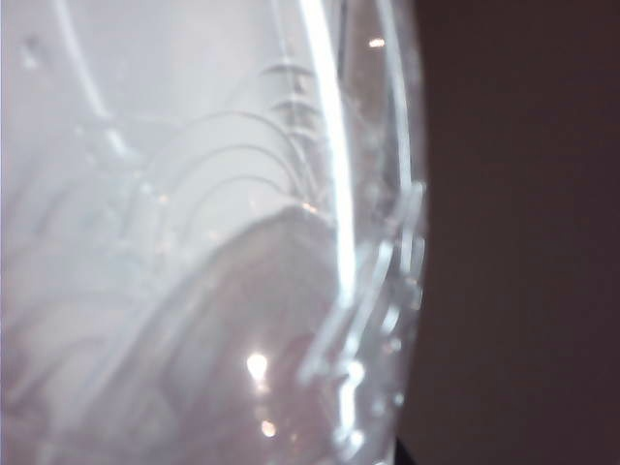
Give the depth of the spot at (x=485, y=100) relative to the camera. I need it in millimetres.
456
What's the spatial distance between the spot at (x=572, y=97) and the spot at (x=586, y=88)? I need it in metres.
0.014
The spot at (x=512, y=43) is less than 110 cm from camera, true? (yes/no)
Yes
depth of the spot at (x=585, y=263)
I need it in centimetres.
40.5
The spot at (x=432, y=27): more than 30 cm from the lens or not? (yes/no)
Yes
